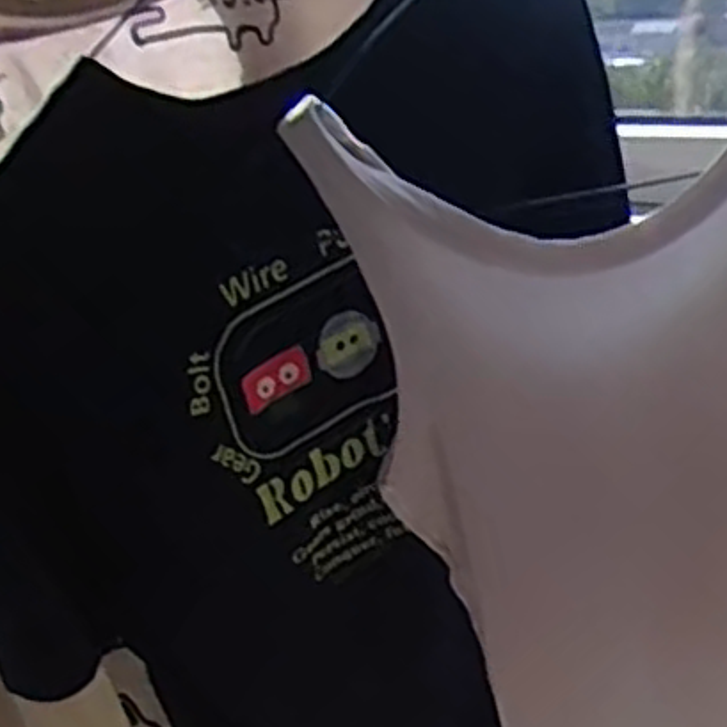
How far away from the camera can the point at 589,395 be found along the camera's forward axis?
532 mm

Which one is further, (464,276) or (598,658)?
(598,658)

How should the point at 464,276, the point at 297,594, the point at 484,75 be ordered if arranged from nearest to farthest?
the point at 464,276 < the point at 484,75 < the point at 297,594

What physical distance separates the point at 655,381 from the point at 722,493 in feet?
0.245

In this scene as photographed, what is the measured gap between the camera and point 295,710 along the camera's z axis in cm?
65.6

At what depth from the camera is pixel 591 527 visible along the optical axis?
57.5 cm

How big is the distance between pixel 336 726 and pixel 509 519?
19.4cm

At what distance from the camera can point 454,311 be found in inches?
19.74

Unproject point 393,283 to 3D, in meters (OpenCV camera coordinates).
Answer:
(0.013, -0.035, 0.490)

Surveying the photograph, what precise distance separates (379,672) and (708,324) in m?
0.306

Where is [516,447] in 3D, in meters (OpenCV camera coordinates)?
(0.077, 0.042, 0.553)

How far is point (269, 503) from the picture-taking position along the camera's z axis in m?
0.578

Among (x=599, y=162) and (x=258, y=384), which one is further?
(x=599, y=162)

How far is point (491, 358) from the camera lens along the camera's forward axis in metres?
0.520

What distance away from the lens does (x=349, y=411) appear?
59.0 centimetres

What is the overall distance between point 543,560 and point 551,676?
0.082 meters

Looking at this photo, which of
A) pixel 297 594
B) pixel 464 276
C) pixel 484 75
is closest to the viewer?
pixel 464 276

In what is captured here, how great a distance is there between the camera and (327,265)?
552 millimetres

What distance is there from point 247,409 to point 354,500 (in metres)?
0.096

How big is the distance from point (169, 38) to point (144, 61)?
0.017 m

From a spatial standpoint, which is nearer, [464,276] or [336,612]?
[464,276]

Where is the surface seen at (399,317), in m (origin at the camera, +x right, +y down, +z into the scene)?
(0.016, -0.021, 0.503)

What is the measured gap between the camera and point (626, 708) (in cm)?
62.9
